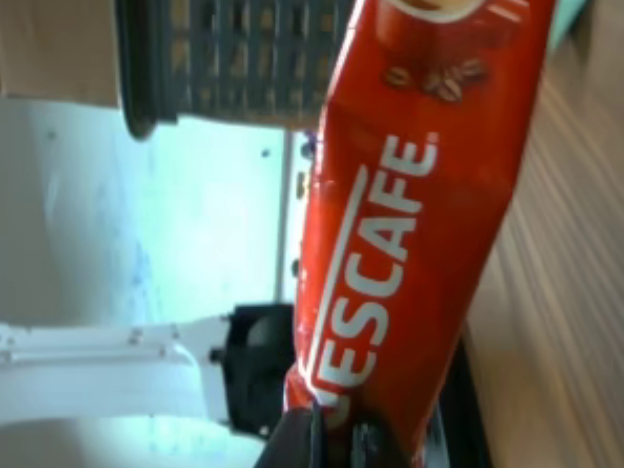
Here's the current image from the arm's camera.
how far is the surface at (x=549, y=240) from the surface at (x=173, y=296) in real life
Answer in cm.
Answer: About 285.4 centimetres.
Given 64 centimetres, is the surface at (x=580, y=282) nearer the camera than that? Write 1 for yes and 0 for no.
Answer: 1
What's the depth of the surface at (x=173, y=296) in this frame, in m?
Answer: About 3.089 metres.
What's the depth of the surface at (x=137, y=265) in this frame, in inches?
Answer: About 118.3 inches.
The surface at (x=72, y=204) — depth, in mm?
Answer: About 2865 millimetres.
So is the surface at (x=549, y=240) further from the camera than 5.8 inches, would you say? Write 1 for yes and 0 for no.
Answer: 1
